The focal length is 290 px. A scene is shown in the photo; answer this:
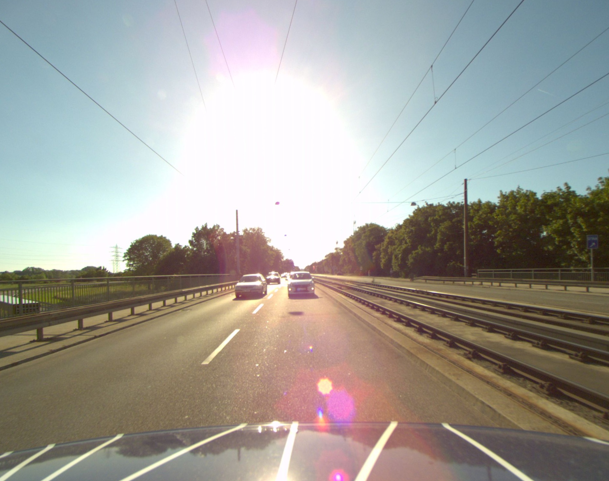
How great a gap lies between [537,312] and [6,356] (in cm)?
1391

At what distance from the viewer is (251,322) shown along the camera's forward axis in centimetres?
924

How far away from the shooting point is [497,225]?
31.4m

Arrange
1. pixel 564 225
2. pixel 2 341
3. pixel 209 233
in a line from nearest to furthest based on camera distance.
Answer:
1. pixel 2 341
2. pixel 564 225
3. pixel 209 233

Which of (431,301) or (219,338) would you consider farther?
(431,301)

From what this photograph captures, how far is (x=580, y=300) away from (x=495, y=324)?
10.5 metres

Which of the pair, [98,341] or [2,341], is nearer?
[2,341]

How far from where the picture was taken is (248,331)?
7.96m

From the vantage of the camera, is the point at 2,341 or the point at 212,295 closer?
the point at 2,341

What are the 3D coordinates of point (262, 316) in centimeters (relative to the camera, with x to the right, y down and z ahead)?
(-157, 281, 1034)

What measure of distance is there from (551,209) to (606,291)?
12.3 metres

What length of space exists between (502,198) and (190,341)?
41.6 m

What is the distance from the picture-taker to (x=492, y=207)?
36.6 metres

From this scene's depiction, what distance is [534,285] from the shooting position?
78.7ft

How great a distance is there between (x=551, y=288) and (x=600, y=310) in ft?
41.8

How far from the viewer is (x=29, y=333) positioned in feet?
19.4

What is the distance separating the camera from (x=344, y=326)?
8394 mm

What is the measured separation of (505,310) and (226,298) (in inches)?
577

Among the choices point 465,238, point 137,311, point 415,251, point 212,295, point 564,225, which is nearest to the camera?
point 137,311

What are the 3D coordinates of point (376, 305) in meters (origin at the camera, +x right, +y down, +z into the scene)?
(3.13, 2.92, 12.79)

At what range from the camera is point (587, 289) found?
55.3ft

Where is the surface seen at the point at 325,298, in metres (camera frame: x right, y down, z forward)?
(1.12, 3.32, 16.20)

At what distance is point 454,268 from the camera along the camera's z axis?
37726mm
